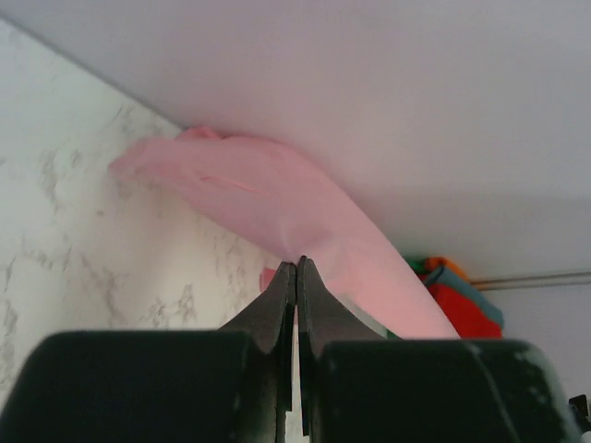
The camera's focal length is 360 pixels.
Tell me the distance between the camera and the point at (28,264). 38.0 centimeters
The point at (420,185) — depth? 59.3 centimeters
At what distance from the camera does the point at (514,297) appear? 88.5 centimeters
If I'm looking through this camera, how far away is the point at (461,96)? 41.4 centimeters
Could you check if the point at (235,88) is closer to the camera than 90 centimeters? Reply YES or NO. YES
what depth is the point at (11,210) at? 38.0 centimeters
